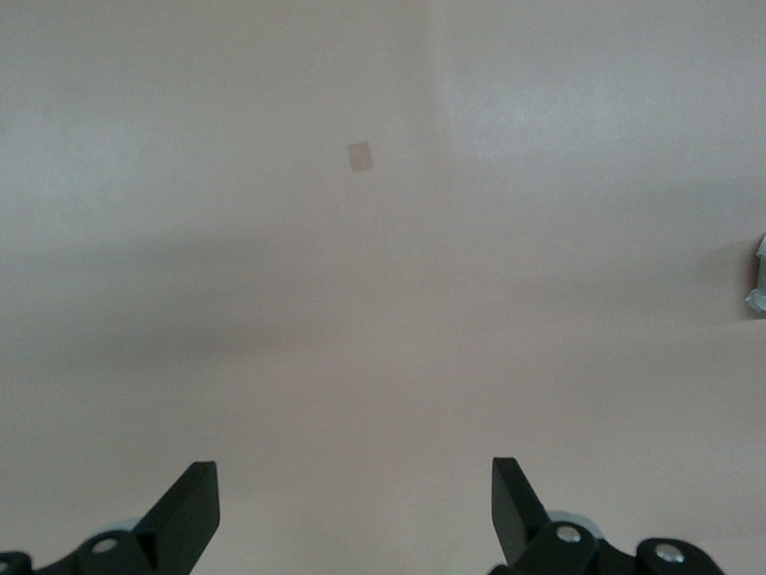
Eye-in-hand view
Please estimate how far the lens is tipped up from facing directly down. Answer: Roughly 14°
